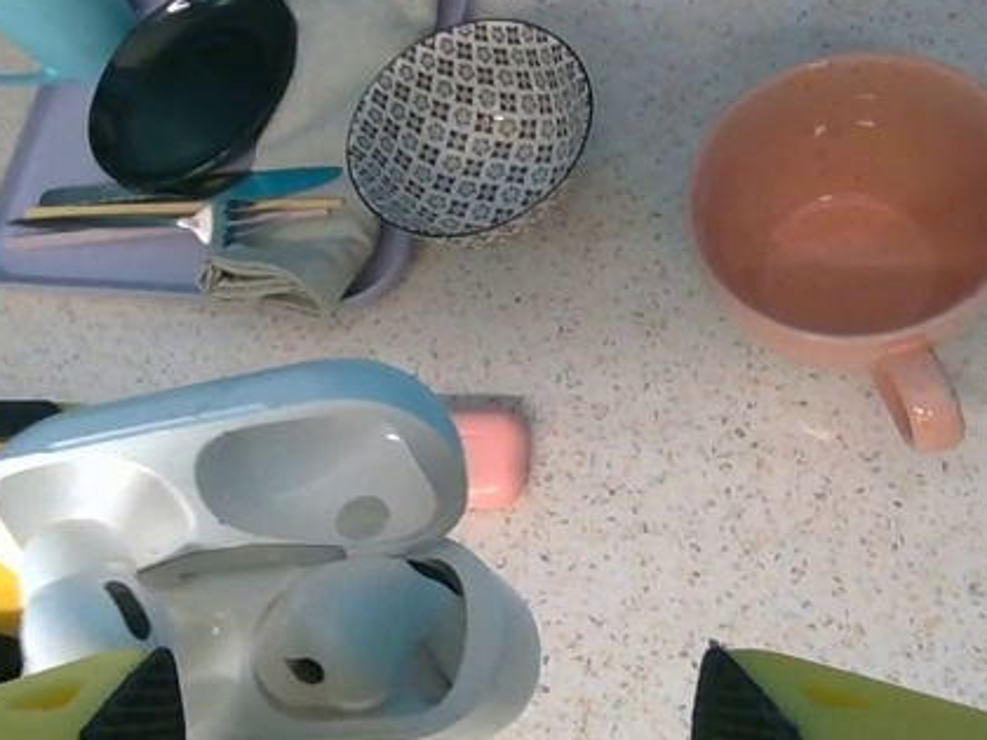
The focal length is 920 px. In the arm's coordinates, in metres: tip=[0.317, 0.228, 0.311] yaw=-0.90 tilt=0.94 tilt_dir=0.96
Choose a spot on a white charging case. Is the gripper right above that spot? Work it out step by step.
White charging case: pixel (264, 560)
Where the gripper would land: (473, 703)
Error right in the image ≈ -0.023 m
Error up in the image ≈ 0.017 m
Image right, in the arm's axes = (cos(yaw), sin(yaw)) = (cos(-0.90), sin(-0.90)) = (0.622, -0.783)
Image up, in the arm's axes = (-sin(yaw), cos(yaw)) = (0.783, 0.622)
Move = error right × image right + error up × image up = -0.023 × (0.622, -0.783) + 0.017 × (0.783, 0.622) = (-0.001, 0.029) m
New position = tip + move = (0.317, 0.228) + (-0.001, 0.029) = (0.316, 0.257) m
Length of the move = √((-0.001)² + 0.029²) = 0.029 m
Lined up (within 0.02 m)? 0.029 ≥ 0.02, so no
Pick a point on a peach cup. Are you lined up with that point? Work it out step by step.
Peach cup: pixel (868, 229)
Where the gripper would land: (473, 703)
Error right in the image ≈ 0.089 m
Error up in the image ≈ 0.202 m
Image right, in the arm's axes = (cos(yaw), sin(yaw)) = (cos(-0.90), sin(-0.90)) = (0.622, -0.783)
Image up, in the arm's axes = (-sin(yaw), cos(yaw)) = (0.783, 0.622)
Move = error right × image right + error up × image up = 0.089 × (0.622, -0.783) + 0.202 × (0.783, 0.622) = (0.214, 0.056) m
New position = tip + move = (0.317, 0.228) + (0.214, 0.056) = (0.531, 0.284) m
Length of the move = √(0.214² + 0.056²) = 0.221 m
Lined up (within 0.02 m)? 0.221 ≥ 0.02, so no
